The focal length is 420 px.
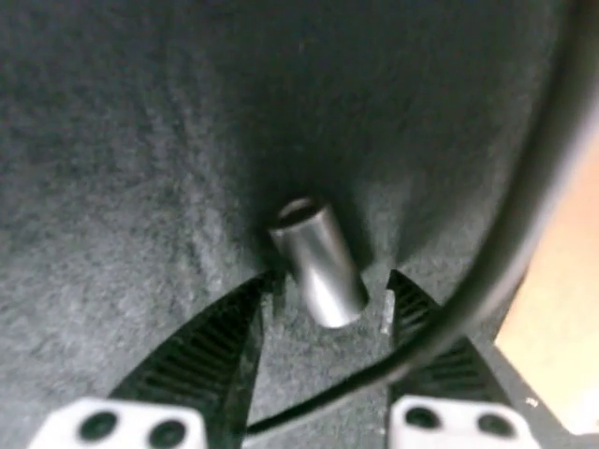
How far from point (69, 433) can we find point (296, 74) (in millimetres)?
109

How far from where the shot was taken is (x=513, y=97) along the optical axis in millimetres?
155

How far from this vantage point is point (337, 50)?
134 millimetres

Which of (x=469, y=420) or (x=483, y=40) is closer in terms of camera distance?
(x=469, y=420)

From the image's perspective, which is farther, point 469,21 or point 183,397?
point 469,21

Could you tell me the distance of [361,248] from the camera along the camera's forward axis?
0.532 feet

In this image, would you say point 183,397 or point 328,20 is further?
point 328,20

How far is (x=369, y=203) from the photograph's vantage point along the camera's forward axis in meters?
0.16

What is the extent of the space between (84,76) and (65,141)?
0.02 m

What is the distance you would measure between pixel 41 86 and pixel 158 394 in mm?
89

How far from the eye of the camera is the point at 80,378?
150mm

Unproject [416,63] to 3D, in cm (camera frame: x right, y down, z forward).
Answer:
(4.0, -5.1, 14.2)

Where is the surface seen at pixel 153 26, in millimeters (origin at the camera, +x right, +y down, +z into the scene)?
(-39, -53, 118)

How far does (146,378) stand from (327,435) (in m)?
0.13

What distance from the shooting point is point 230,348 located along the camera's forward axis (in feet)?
0.32

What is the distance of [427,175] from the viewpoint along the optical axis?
0.16 metres

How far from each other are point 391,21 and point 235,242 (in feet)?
0.29

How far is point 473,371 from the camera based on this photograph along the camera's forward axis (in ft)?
0.29

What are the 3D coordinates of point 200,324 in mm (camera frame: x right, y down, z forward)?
(-23, 26, 104)

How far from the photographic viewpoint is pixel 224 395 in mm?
85

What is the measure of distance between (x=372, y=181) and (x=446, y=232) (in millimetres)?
41
